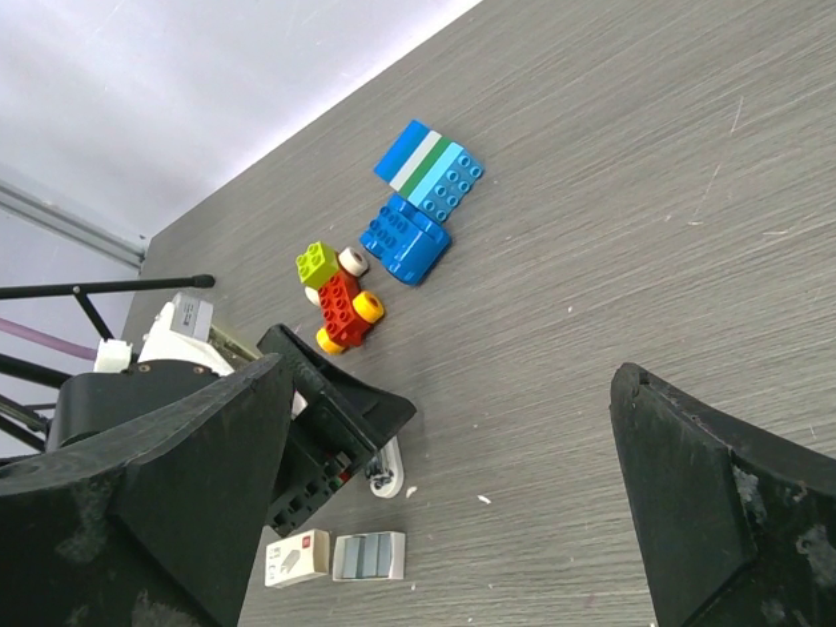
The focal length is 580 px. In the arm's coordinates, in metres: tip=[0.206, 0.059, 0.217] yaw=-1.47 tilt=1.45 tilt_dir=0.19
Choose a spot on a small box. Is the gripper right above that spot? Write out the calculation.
Small box: pixel (297, 559)
Going straight down, the gripper lands at: (707, 510)
Offset right in the image ≈ -0.295 m
Offset up in the image ≈ -0.001 m
Image right, in the arm's axes = (cos(yaw), sin(yaw)) = (cos(-1.47), sin(-1.47)) = (0.101, -0.995)
Image up, in the arm's axes = (-sin(yaw), cos(yaw)) = (0.995, 0.101)
Move = offset right × image right + offset up × image up = -0.295 × (0.101, -0.995) + (-0.001) × (0.995, 0.101) = (-0.031, 0.293) m
New position = tip + move = (0.206, 0.059) + (-0.031, 0.293) = (0.175, 0.352) m
Distance to move = √((-0.031)² + 0.293²) = 0.295 m
Lined up (within 0.02 m)? 0.295 ≥ 0.02, so no
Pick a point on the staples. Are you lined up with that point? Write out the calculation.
Staples: pixel (369, 557)
Going straight down, the gripper lands at: (707, 510)
Offset right in the image ≈ -0.225 m
Offset up in the image ≈ -0.005 m
Image right, in the arm's axes = (cos(yaw), sin(yaw)) = (cos(-1.47), sin(-1.47)) = (0.101, -0.995)
Image up, in the arm's axes = (-sin(yaw), cos(yaw)) = (0.995, 0.101)
Move = offset right × image right + offset up × image up = -0.225 × (0.101, -0.995) + (-0.005) × (0.995, 0.101) = (-0.028, 0.223) m
New position = tip + move = (0.206, 0.059) + (-0.028, 0.223) = (0.178, 0.282) m
Distance to move = √((-0.028)² + 0.223²) = 0.225 m
Lined up (within 0.02 m)? 0.225 ≥ 0.02, so no
